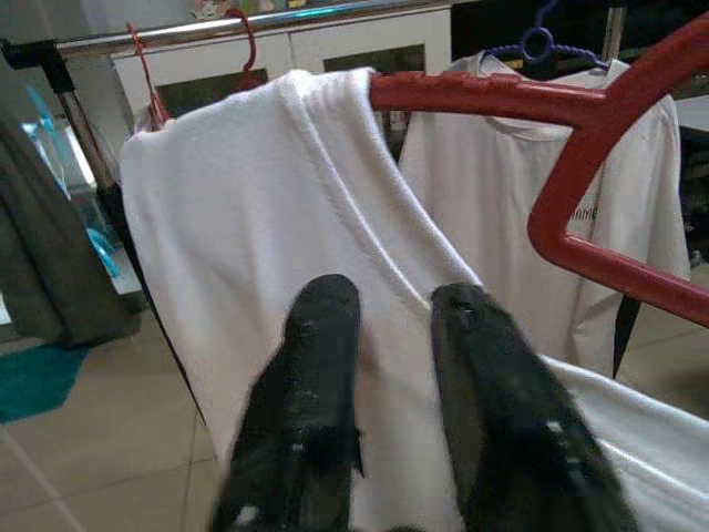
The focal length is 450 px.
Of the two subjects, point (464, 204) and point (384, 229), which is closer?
point (384, 229)

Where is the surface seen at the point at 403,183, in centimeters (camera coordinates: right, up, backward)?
(1.2, 2.1, -11.4)

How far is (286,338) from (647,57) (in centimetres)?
11.5

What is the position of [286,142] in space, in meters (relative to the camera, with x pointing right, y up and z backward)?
(-0.020, 0.033, -0.121)

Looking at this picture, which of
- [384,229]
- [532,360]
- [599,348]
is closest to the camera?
[532,360]

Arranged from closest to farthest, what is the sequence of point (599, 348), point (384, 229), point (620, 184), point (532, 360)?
point (532, 360)
point (384, 229)
point (620, 184)
point (599, 348)

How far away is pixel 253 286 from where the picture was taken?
13.3cm

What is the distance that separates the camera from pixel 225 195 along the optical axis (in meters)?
0.131

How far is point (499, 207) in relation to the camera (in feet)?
2.251

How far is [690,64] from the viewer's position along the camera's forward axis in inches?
4.27

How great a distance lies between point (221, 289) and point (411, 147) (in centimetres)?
63.0

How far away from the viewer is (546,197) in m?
0.126

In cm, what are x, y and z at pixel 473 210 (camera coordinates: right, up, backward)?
(18.5, 8.9, -71.7)

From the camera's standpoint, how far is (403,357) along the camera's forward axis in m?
0.114

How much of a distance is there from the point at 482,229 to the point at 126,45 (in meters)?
0.546

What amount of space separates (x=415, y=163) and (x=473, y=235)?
0.151 metres

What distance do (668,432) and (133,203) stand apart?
0.166 m

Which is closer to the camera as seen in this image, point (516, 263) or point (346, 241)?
point (346, 241)

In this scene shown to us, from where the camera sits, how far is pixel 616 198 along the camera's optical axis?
588 millimetres

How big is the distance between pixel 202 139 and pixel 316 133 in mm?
37

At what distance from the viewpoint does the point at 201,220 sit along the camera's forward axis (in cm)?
13.6

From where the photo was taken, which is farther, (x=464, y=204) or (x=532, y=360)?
(x=464, y=204)

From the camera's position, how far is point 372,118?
11.1 cm
